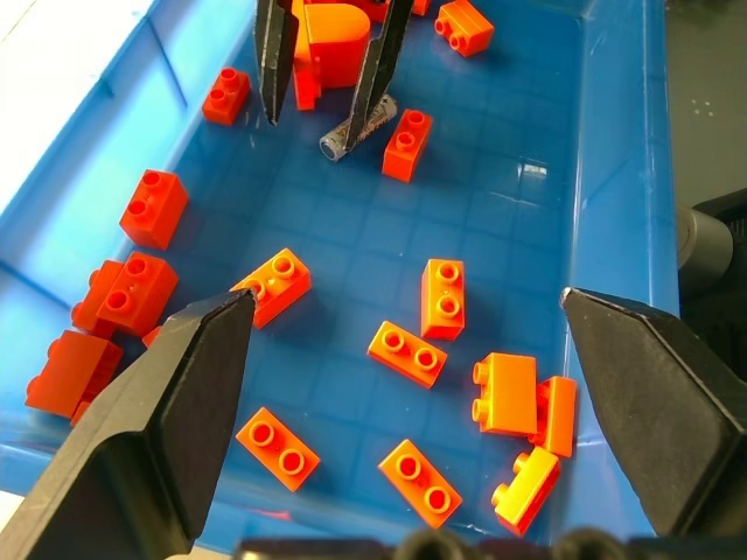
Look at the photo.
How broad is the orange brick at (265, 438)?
1.4cm.
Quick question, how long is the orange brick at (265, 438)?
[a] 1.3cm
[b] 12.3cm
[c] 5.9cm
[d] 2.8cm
[d] 2.8cm
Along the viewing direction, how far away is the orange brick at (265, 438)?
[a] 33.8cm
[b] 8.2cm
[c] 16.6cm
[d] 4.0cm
[c] 16.6cm
